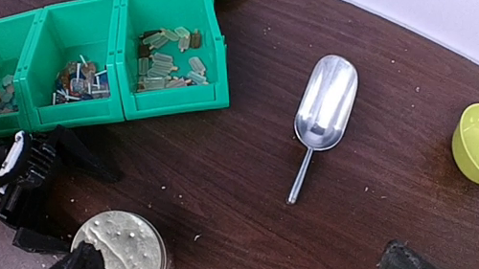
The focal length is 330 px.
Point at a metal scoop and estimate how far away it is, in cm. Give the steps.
Location: (323, 113)
Endpoints: (294, 123), (340, 139)
Apparent size = sqrt((340 - 294)**2 + (139 - 123)**2) = 49 px
True size ~ 5.5 cm
Distance from the camera = focal length * true size / apparent size = 330 * 5.5 / 49 = 37.0 cm
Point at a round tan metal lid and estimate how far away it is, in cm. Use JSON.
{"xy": [129, 244], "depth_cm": 23.8}
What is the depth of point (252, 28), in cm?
49.3
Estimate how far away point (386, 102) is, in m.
0.415
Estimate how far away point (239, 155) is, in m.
0.367
